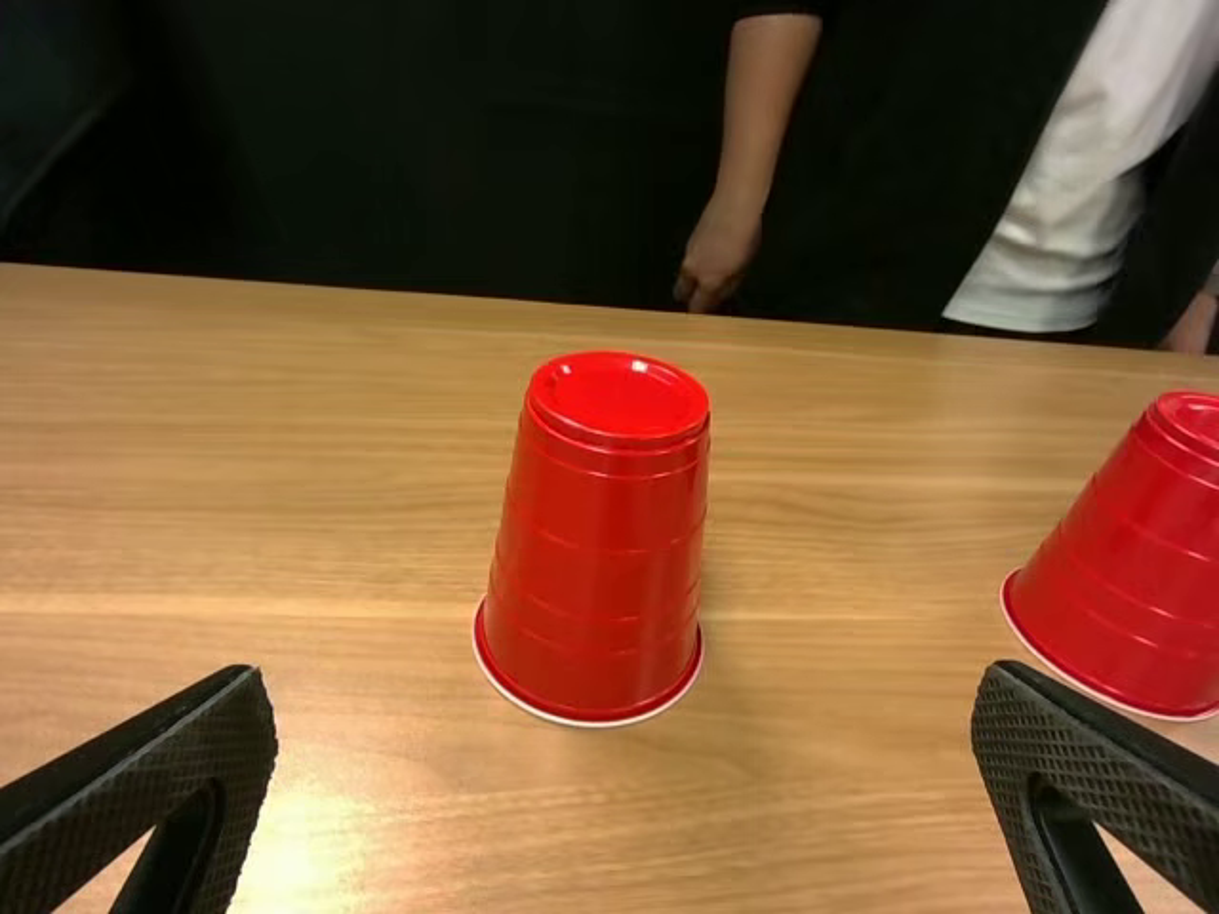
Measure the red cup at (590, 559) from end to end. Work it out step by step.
Physical span ≈ 13.5 cm
Edge pixels: (585, 724), (597, 353)
Span in the image = √((597 − 585)² + (724 − 353)²) = 371 px
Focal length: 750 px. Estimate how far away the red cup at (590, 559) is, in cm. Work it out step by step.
Distance from the camera = focal length × physical span / span in the image = 750 × 13.5 / 371 = 27.3 cm
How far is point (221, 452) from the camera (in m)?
0.384
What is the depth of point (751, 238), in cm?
65.5
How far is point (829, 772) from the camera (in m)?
0.266
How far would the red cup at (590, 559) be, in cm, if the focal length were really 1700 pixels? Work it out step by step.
Distance from the camera = focal length × physical span / span in the image = 1700 × 13.5 / 371 = 61.9 cm
